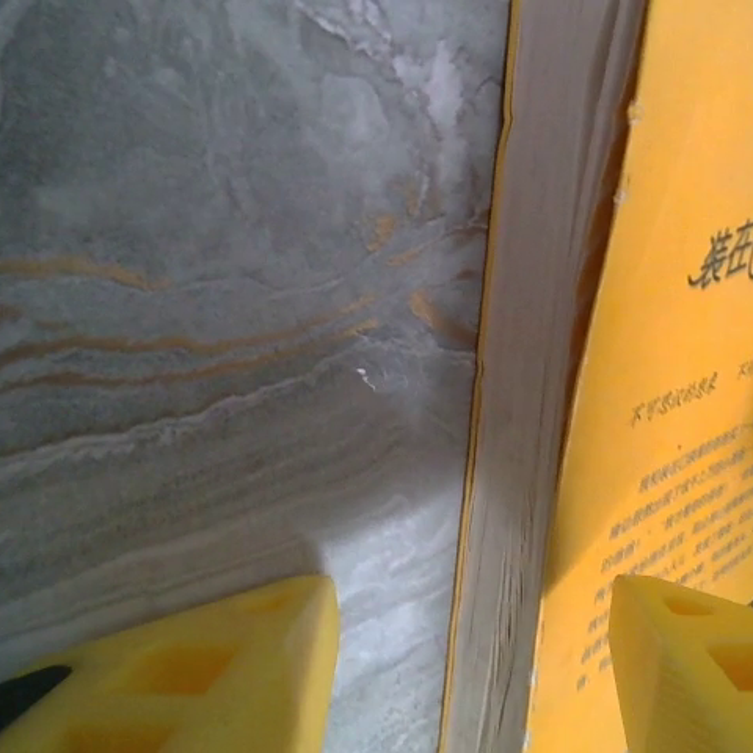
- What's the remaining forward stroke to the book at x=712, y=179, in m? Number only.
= 0.032
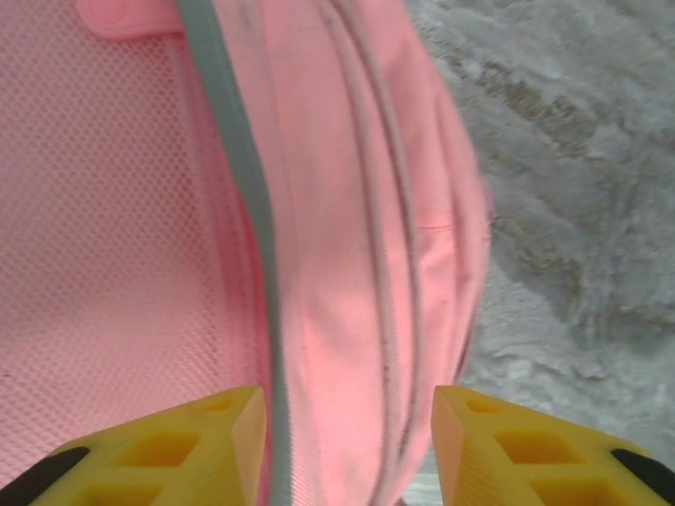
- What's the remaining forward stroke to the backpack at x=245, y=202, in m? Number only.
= 0.041
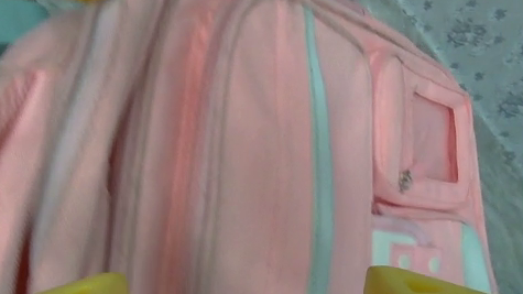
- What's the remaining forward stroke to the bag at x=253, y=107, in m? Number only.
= 0.114
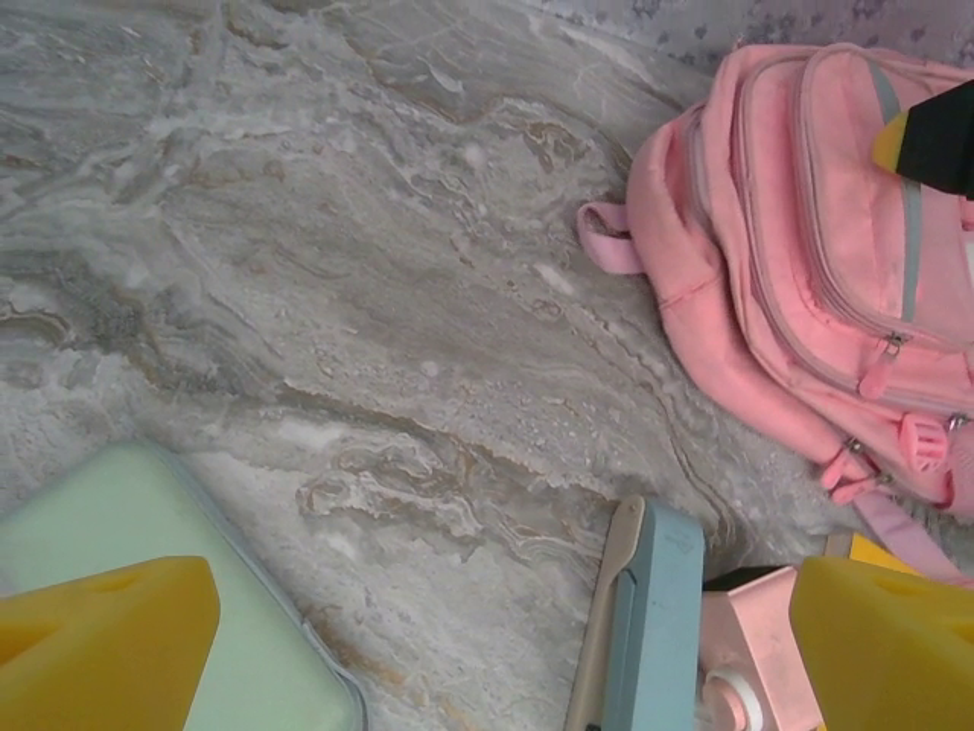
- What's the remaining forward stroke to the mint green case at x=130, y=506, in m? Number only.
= 0.136
